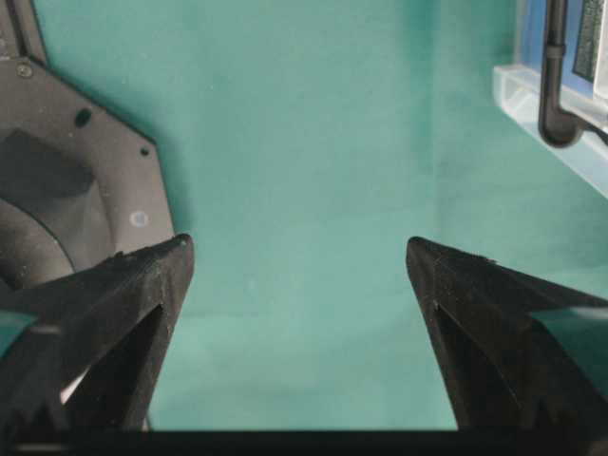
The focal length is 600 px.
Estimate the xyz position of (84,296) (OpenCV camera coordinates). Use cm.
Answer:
(-3.9, 1.3, 11.1)

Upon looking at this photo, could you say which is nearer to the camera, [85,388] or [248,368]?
[85,388]

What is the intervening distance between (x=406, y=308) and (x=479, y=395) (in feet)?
1.098

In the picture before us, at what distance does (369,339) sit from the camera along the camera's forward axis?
1.533ft

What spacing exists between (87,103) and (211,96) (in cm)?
7.3

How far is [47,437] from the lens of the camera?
0.291 feet

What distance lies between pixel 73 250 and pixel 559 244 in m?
0.336

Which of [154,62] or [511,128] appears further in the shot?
[511,128]

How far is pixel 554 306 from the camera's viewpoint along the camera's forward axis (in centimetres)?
10.5

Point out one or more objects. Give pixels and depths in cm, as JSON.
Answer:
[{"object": "case", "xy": [591, 165], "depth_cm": 27.8}]

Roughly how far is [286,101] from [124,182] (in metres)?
0.114

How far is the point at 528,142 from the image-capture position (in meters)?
0.404

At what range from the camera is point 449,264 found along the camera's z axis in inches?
5.24

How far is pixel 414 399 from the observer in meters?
0.500

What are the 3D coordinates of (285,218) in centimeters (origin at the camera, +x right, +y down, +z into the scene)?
(-0.6, -0.3, 41.4)

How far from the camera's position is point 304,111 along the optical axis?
381 millimetres

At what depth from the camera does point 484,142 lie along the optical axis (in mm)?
401

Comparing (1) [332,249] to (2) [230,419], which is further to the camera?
(2) [230,419]
